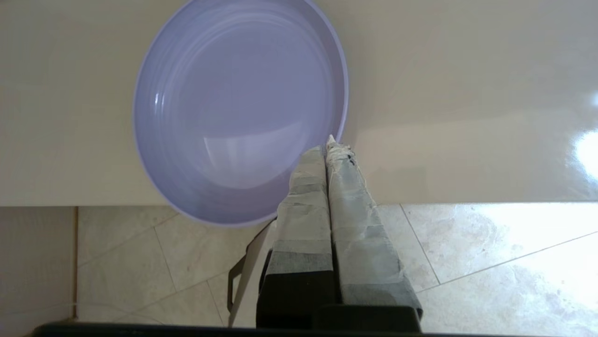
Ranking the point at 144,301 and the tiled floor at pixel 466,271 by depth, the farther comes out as the point at 144,301.
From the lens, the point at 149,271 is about 146.6 cm away.
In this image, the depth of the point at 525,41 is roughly 19.7 cm.
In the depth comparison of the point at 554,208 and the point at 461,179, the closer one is the point at 461,179.
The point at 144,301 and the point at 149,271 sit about 16.7 cm from each other.
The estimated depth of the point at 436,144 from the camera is 21.4 cm.
